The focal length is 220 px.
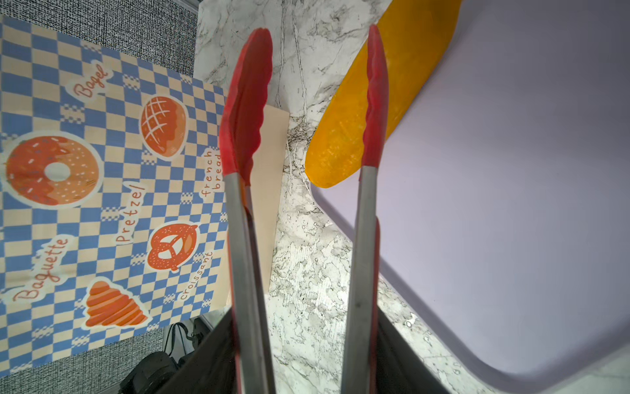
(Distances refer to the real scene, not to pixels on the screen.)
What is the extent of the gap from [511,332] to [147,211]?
0.33 m

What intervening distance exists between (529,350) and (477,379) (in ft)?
0.15

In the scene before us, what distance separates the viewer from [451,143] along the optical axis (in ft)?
0.66

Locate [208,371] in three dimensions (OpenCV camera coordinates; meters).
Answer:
(-0.028, 0.049, 0.063)

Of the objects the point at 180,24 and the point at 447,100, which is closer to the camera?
the point at 447,100

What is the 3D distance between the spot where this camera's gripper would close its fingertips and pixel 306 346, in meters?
0.27

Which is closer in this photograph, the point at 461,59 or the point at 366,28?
the point at 461,59

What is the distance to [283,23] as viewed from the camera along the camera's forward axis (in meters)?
0.36

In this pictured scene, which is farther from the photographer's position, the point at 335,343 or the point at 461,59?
the point at 335,343

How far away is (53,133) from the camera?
0.516 feet

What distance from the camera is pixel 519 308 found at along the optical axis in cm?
17.2

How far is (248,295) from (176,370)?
0.46 metres

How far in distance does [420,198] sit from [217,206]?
22.4cm

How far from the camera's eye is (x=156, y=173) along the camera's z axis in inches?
8.29

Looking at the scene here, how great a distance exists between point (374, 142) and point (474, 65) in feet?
0.59

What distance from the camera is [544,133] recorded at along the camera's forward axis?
16.4cm

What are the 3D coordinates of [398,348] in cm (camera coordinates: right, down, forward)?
(2.9, 4.6, 6.8)

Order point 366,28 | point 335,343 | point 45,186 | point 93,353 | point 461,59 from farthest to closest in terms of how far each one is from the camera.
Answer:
point 93,353
point 335,343
point 366,28
point 461,59
point 45,186

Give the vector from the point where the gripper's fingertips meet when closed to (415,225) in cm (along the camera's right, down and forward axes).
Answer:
(11.1, -1.7, 12.7)

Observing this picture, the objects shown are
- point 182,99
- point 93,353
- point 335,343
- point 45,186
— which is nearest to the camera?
point 45,186

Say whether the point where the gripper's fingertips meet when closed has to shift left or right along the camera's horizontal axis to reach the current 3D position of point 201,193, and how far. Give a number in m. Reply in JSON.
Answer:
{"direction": "left", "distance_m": 0.116}

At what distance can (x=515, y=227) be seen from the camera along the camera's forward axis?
6.85 inches

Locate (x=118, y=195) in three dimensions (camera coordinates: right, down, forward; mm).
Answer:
(-163, 5, 191)

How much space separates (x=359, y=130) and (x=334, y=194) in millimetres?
95

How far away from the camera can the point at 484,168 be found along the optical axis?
186 mm

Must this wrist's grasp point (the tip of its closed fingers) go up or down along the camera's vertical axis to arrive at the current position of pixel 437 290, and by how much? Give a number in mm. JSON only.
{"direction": "down", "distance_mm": 39}

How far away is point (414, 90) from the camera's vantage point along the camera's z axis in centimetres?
20.1
